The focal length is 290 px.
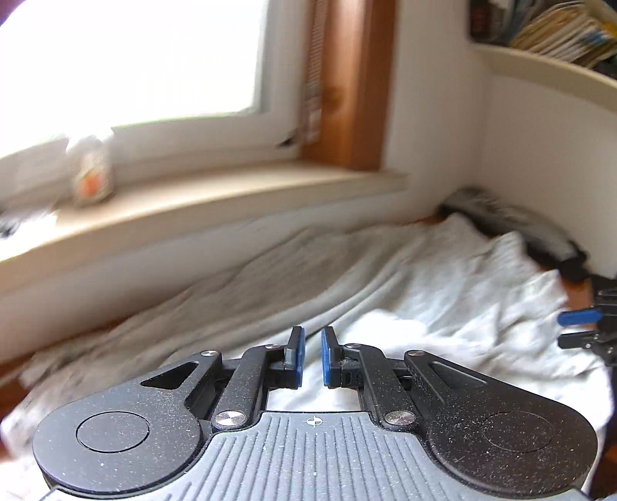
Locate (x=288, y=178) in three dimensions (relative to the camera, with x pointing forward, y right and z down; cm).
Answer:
(33.7, -3.1, -10.1)

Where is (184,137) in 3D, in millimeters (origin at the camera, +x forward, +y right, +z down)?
(321, -168, -162)

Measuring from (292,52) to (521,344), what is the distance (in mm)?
494

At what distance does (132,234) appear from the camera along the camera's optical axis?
0.208m

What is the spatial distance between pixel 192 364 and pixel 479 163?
93.1 cm

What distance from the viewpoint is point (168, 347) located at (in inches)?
8.26

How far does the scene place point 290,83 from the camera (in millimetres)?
377

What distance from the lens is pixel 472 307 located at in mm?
308

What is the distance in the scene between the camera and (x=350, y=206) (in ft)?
1.381

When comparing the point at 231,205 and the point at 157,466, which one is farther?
the point at 231,205

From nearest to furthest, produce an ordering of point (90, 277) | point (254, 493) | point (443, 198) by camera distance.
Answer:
point (254, 493) → point (90, 277) → point (443, 198)

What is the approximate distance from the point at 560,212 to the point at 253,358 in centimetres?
93.8

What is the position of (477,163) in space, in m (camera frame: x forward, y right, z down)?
(0.745, 0.496, -0.302)

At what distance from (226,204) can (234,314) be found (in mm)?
104

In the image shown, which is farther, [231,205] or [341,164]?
[341,164]

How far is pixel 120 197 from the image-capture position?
9.86 inches

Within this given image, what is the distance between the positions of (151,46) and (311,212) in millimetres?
326

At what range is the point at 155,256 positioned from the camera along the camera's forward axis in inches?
10.33

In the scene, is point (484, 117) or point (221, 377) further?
point (484, 117)

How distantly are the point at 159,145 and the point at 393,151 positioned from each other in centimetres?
34.9

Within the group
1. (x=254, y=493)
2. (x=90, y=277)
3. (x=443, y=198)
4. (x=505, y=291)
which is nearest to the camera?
(x=254, y=493)

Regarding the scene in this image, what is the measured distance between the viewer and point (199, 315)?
251 millimetres

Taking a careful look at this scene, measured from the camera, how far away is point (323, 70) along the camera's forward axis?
338 mm
